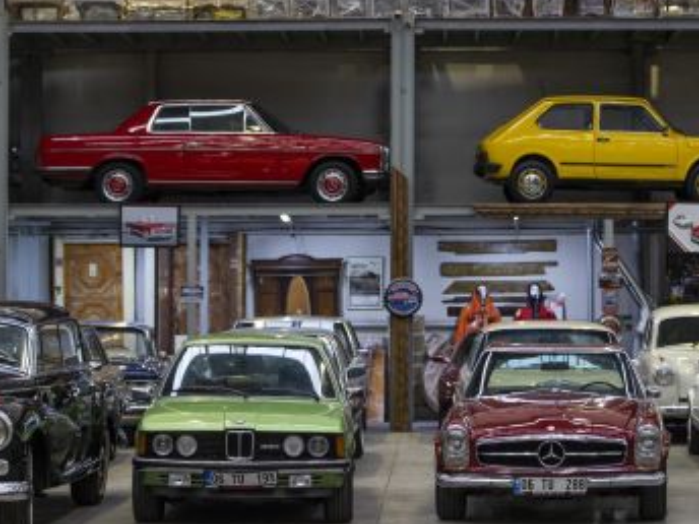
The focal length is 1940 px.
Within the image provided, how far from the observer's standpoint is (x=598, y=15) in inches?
1076

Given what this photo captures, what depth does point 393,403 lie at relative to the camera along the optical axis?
26.9 m

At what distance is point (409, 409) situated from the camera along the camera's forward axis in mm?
26879

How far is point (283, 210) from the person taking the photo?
2717 cm

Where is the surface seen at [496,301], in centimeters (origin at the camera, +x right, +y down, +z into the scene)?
(227, 61, 2989)

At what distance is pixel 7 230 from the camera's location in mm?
27815

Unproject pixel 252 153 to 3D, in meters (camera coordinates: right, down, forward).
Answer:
(-1.35, -1.52, 27.16)

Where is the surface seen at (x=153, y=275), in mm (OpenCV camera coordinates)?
(-3120, 210, 30877)

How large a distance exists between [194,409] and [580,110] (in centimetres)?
1383

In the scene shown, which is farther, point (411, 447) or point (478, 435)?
point (411, 447)

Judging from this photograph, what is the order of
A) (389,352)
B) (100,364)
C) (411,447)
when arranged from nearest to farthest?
(100,364)
(411,447)
(389,352)

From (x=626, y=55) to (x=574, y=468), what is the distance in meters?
18.0

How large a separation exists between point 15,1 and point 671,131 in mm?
9505

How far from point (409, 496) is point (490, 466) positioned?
2.89m

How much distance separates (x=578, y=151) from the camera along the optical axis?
88.6 feet

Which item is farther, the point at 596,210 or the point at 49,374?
the point at 596,210

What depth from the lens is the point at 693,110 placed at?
31.2 m

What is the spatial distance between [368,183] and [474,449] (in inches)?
536

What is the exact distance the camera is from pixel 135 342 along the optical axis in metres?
23.4

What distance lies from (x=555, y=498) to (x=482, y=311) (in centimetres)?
1334

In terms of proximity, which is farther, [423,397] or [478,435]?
[423,397]

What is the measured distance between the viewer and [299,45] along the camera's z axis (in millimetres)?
30376

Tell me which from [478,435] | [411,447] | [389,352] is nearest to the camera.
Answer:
[478,435]
